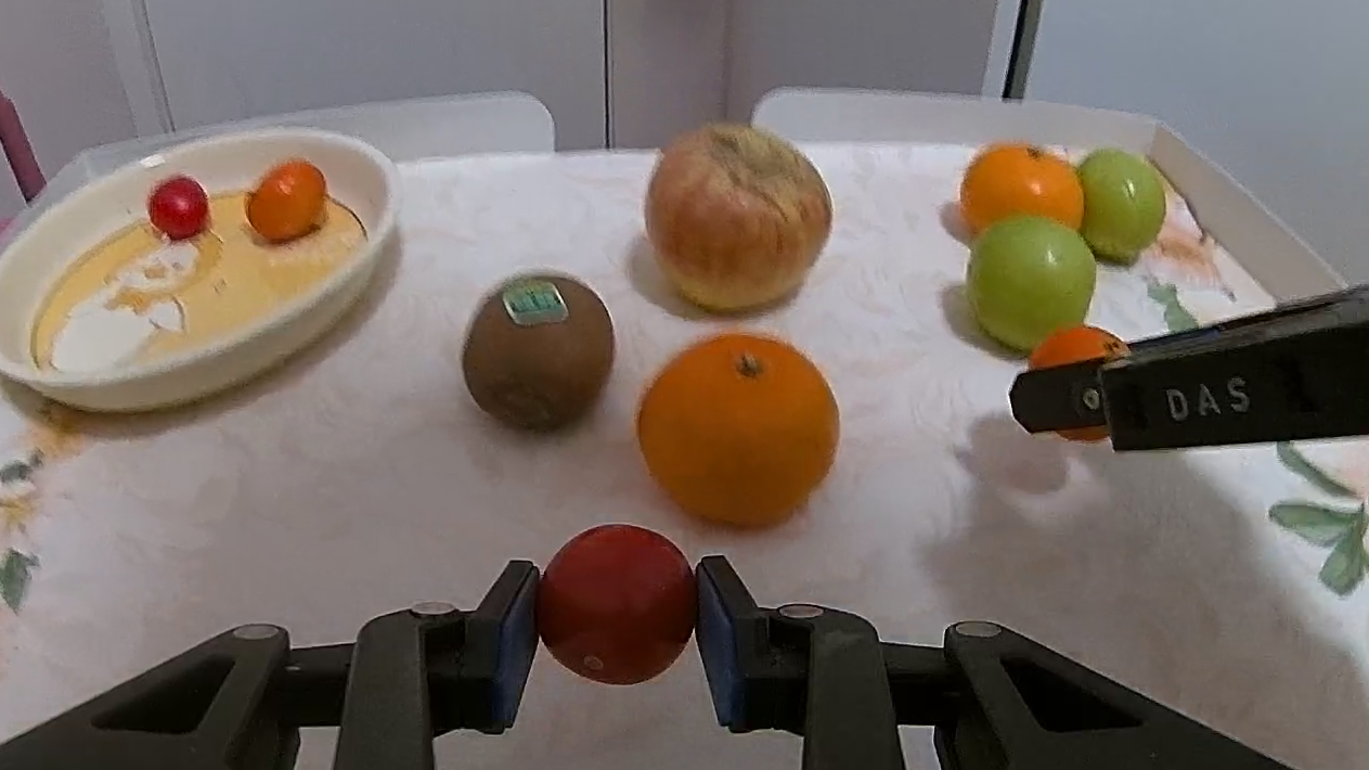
**Toward the kiwi: must the apple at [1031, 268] shift left or right in the frame?**
left

**Fingers open to 0.039 m. Is the big orange at [736, 424] narrow enough for them?**
no

**Across the image, toward the small red fruit at [616, 605], which way does the apple need to go? Left or right?**
left

**Is the small red fruit at [616, 605] closer to the camera than the apple? Answer closer if so, farther if not.**
closer

**Horizontally, relative to the big orange at [736, 424], is the apple left or right in the picture?**
right

**Given a 0.02 m finger opening, is the kiwi too wide?**
yes

